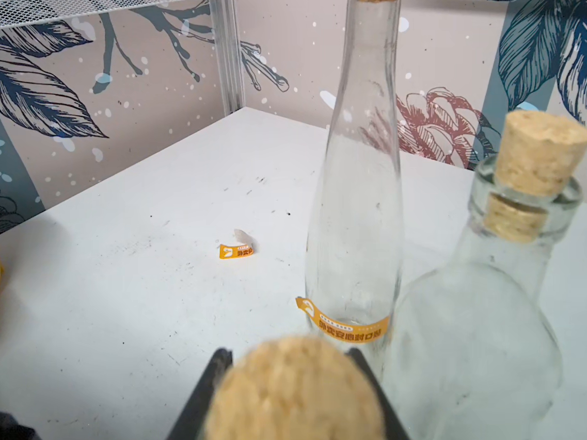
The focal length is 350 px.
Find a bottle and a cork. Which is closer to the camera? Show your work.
Bottle: pixel (474, 360), depth ≈ 12.9 cm
Cork: pixel (543, 141), depth ≈ 9.7 cm
Compare the depths: 9.7 < 12.9
Closer to the camera: cork
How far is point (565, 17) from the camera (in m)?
0.469
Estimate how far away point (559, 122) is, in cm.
10.4
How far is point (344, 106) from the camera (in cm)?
20.3
